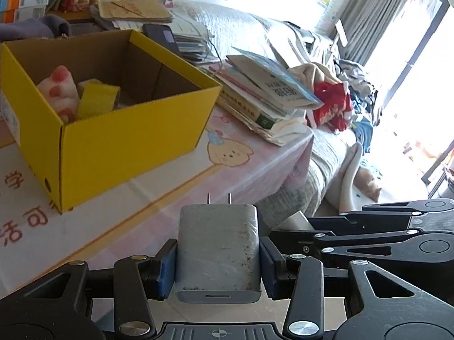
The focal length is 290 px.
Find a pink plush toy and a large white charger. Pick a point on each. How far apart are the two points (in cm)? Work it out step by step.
Pink plush toy: at (59, 90), depth ≈ 31.9 cm
Large white charger: at (217, 252), depth ≈ 13.3 cm
Offset across the image ≈ 25.3 cm
Depth offset = 31.9 - 13.3 = 18.6 cm
Straight-line distance = √(offset across the image² + depth offset²) = √(25.3² + 18.6²) = 31.4 cm
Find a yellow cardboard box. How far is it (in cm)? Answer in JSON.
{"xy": [127, 133], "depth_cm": 28.9}
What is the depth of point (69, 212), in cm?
28.9
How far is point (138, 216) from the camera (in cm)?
32.8
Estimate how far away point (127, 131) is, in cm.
28.8
